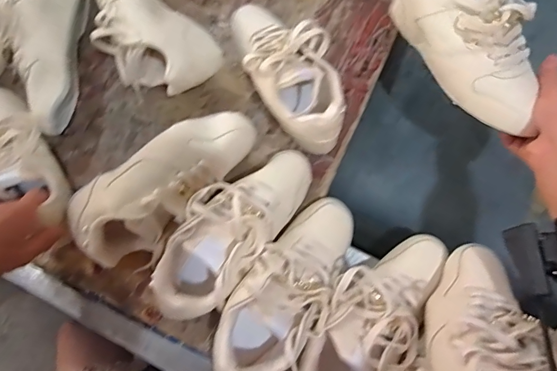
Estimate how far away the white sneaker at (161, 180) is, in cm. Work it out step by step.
Opposite edges: (79, 248), (255, 128)
Physical size parallel to the image plane ≈ 25.4 cm
Size in pixels = √((255 − 79)² + (248 − 128)²) = 213 px
Focal length ≈ 400 px
Depth = focal length × physical size / size in pixels = 400 × 25.4 / 213 = 47.7 cm
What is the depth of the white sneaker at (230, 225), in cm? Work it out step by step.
Opposite edges: (291, 149), (160, 312)
Physical size parallel to the image plane ≈ 24.5 cm
Size in pixels = √((291 − 160)² + (312 − 149)²) = 209 px
Depth = focal length × physical size / size in pixels = 400 × 24.5 / 209 = 46.9 cm
